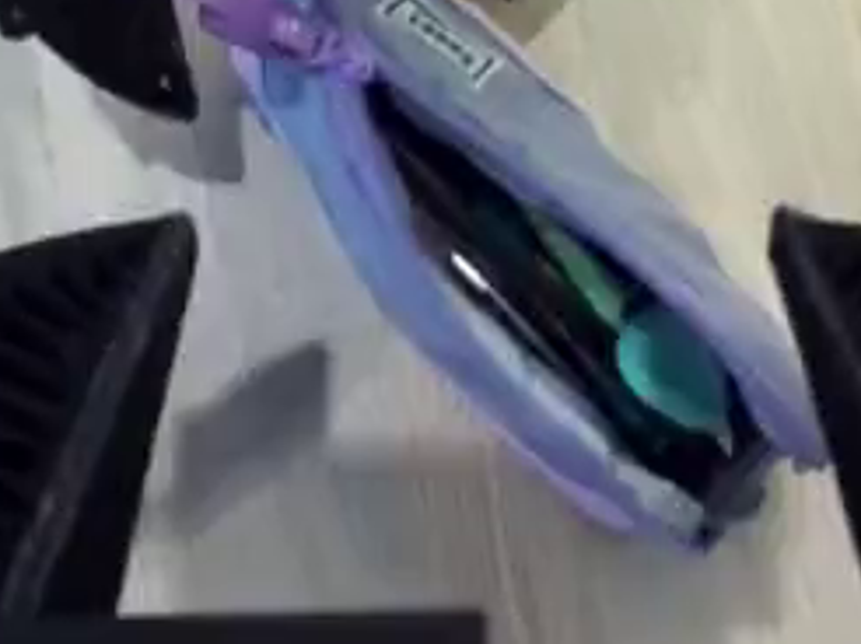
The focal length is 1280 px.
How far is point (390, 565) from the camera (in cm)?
40.8
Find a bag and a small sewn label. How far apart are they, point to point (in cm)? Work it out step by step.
Bag: pixel (400, 99), depth ≈ 36.5 cm
Small sewn label: pixel (400, 12), depth ≈ 37.1 cm
Gap across the image ≈ 2.6 cm
Depth gap = 37.1 - 36.5 = 0.6 cm
Straight-line distance = √(gap across the image² + depth gap²) = √(2.6² + 0.6²) = 2.7 cm
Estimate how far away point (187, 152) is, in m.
0.43
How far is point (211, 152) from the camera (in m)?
0.43
